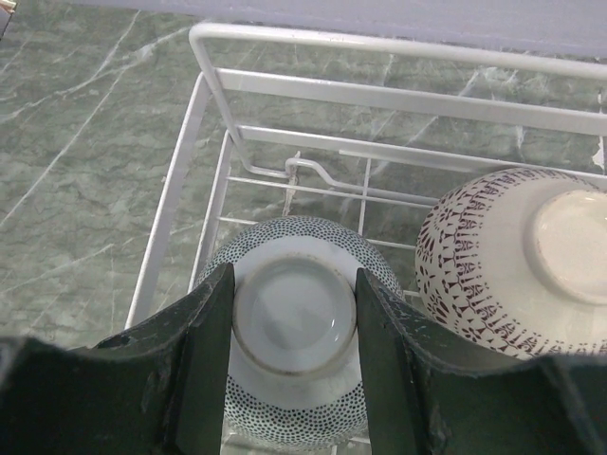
Looking through the camera, point (517, 349) is about 16.4 centimetres away.
Of point (172, 359) and point (373, 326), nearest the camera position is point (172, 359).
Seen from the camera, point (93, 250) lies at a depth of 26.8 centimetres.
Point (479, 213) and point (517, 349) are 6.3 centimetres apart.
Seen from the camera, point (33, 230) lies at a depth of 27.5 centimetres.
The real-world distance between point (33, 230) and point (93, 250) is approximately 5.2 centimetres.
From the lens, point (479, 213) is about 17.3 centimetres away.
